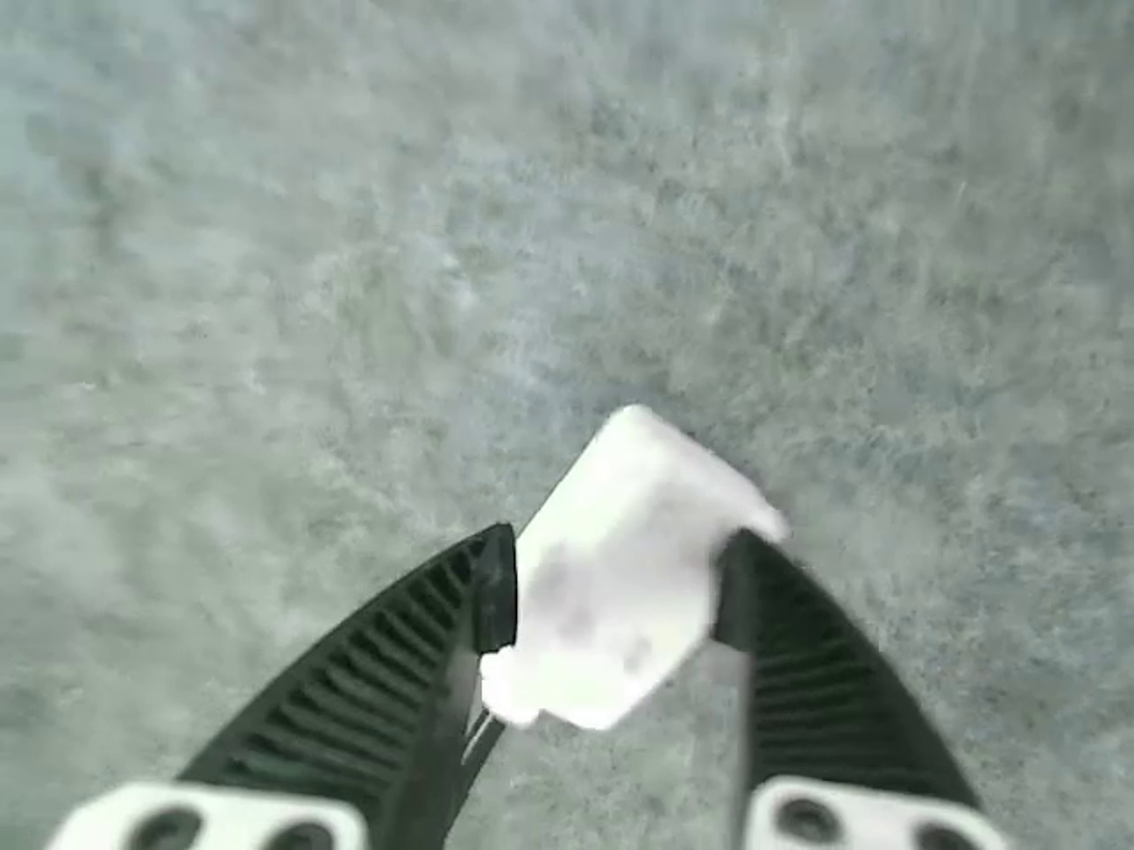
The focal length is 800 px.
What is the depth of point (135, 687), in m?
0.16
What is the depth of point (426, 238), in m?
0.14
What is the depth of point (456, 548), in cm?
11.8
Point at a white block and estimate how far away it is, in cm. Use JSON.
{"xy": [612, 594], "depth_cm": 13.9}
